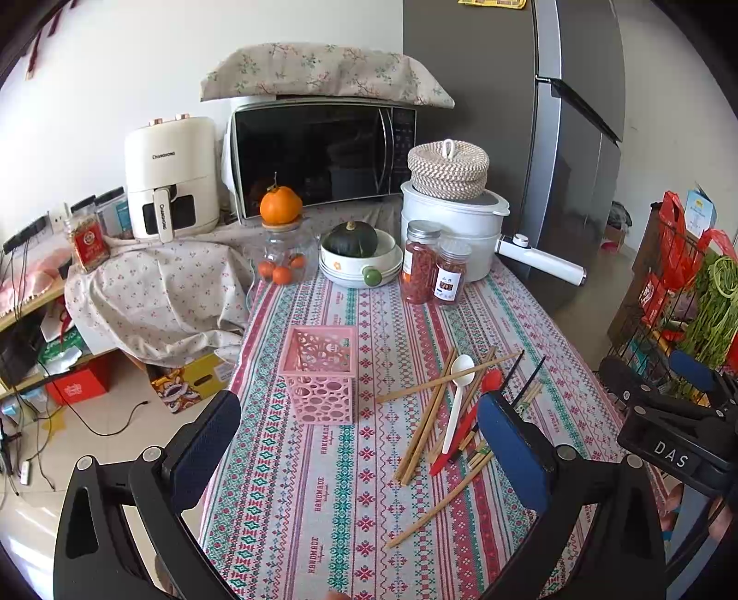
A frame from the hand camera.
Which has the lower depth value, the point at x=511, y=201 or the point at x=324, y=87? the point at x=324, y=87
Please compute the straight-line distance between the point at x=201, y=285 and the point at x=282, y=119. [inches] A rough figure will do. about 16 inches
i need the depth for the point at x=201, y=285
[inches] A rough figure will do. about 23 inches
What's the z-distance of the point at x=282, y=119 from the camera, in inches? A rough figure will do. about 18 inches
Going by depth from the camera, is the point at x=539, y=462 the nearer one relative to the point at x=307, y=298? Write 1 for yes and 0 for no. 1
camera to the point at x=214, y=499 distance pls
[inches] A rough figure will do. about 9 inches
